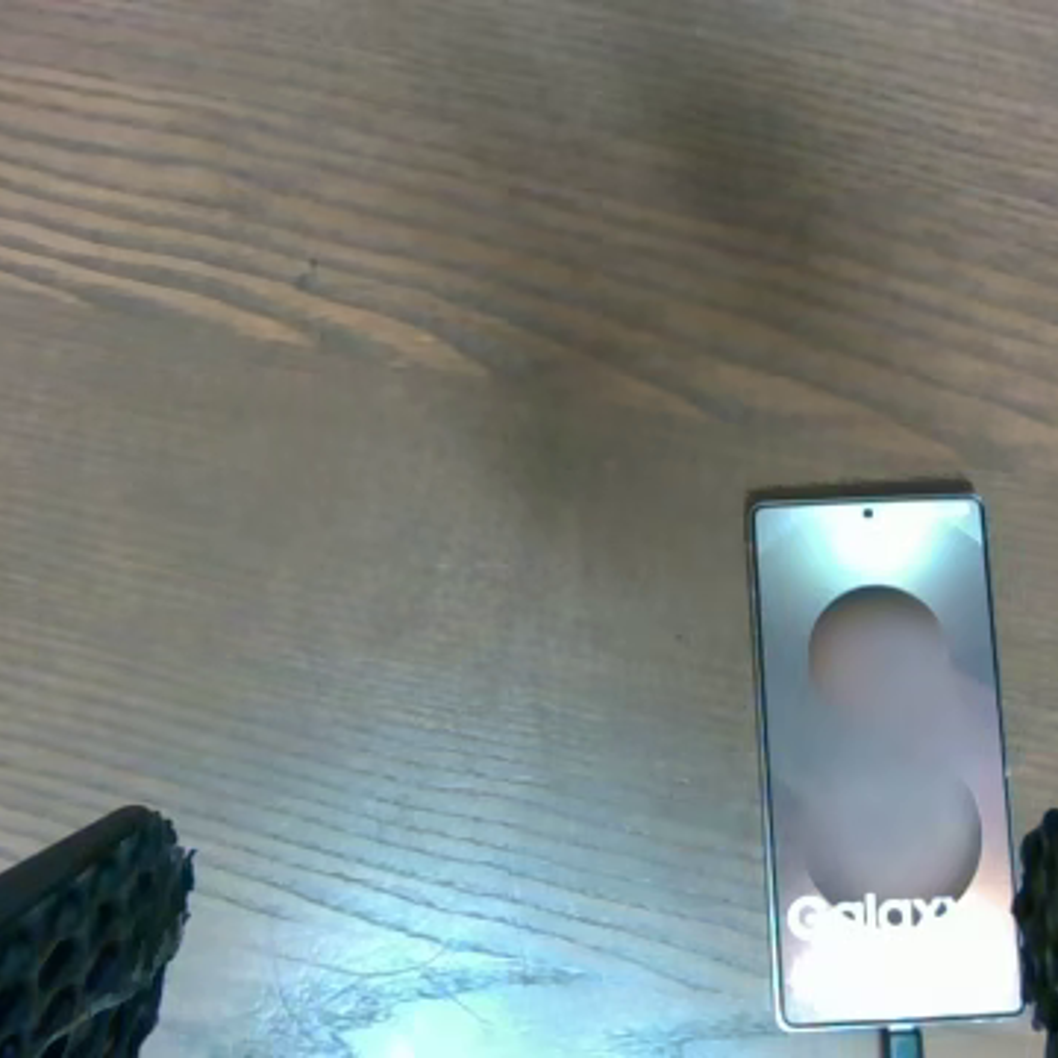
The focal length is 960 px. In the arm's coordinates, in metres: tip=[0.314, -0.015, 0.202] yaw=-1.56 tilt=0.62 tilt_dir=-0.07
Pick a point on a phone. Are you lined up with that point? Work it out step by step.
Phone: pixel (880, 750)
Spot straight below the gripper: (567, 740)
Offset right in the image ≈ 0.097 m
Offset up in the image ≈ -0.002 m
Image right, in the arm's axes = (cos(yaw), sin(yaw)) = (cos(-1.56), sin(-1.56)) = (0.011, -1.000)
Image up, in the arm's axes = (-sin(yaw), cos(yaw)) = (1.000, 0.011)
Move = offset right * image right + offset up * image up = 0.097 * (0.011, -1.000) + (-0.002) * (1.000, 0.011) = (-0.001, -0.097) m
Goal = tip + move = (0.314, -0.015) + (-0.001, -0.097) = (0.313, -0.112) m
Distance to move = sqrt((-0.001)^2 + (-0.097)^2) = 0.097 m
Lined up (within 0.02 m)? 0.097 >= 0.02, so no
